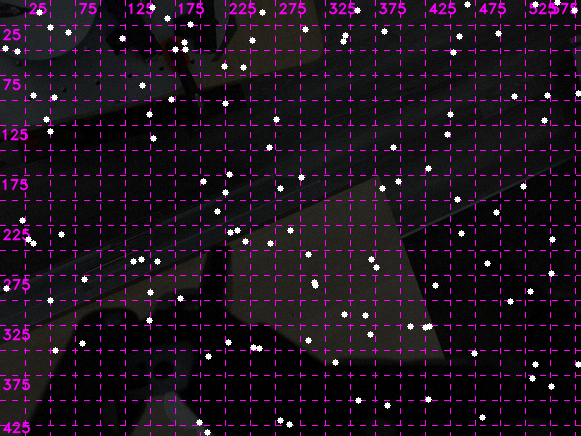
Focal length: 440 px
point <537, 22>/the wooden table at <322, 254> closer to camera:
the wooden table at <322, 254>
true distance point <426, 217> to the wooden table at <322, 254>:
122 centimeters
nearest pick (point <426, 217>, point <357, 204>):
point <357, 204>
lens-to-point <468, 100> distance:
175 centimeters
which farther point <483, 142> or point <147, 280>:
point <483, 142>
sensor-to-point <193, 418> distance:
53 centimeters
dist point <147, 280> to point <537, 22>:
186 centimeters
